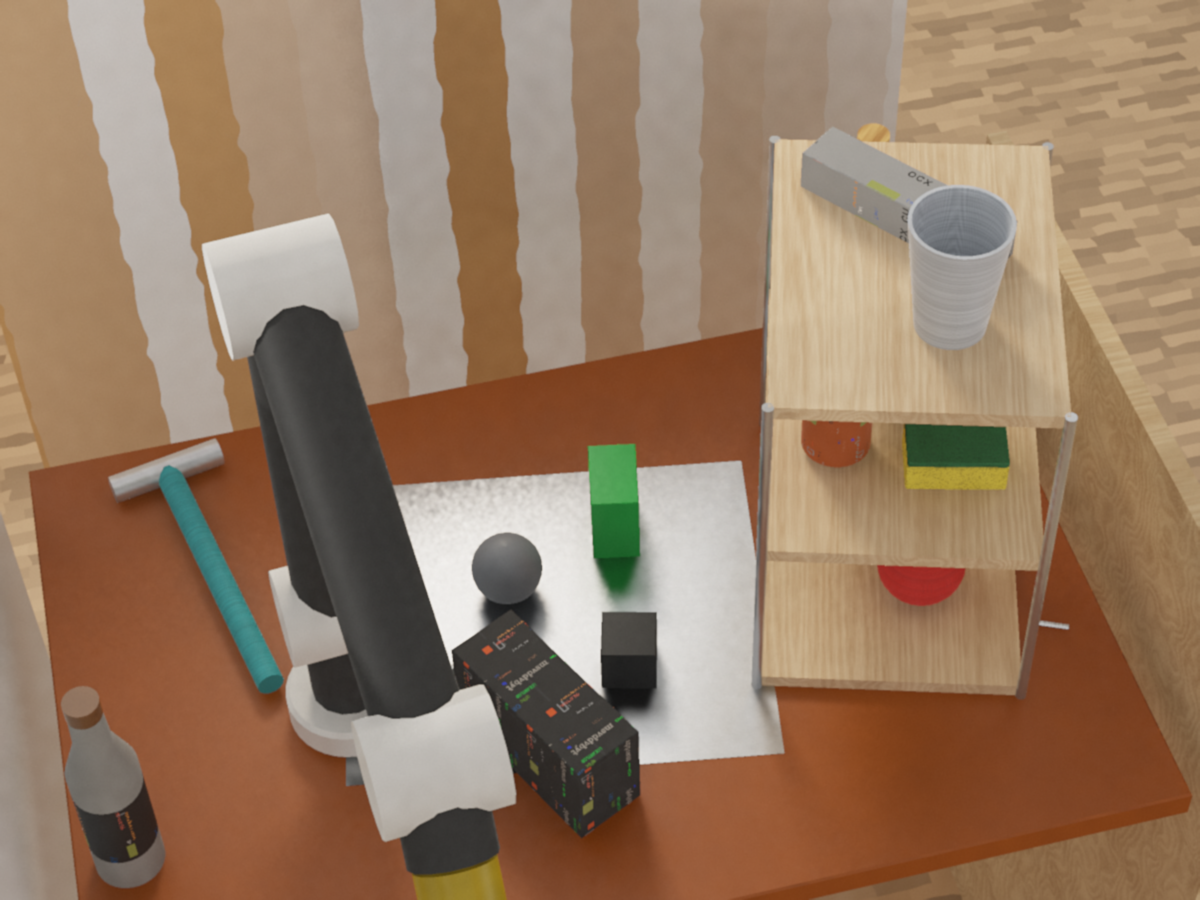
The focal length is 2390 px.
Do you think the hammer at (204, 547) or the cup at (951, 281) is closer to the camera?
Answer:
Closer: the cup
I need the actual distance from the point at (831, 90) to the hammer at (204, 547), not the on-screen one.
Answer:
roughly 0.82 metres
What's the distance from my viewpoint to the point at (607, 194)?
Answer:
Somewhere near 2.56 metres.
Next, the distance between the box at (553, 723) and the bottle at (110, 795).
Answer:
0.37 metres
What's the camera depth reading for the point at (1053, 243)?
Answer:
Roughly 2.00 metres.
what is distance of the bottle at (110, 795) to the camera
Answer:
Approximately 1.94 metres.
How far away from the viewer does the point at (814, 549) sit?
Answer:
Its depth is about 2.02 metres.
